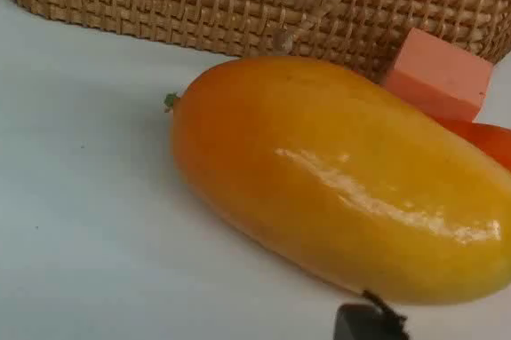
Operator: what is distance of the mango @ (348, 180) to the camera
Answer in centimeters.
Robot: 22.8 centimeters
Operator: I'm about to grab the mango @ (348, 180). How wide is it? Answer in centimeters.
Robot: 6.0 centimeters
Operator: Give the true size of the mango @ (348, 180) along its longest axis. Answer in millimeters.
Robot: 113 millimeters
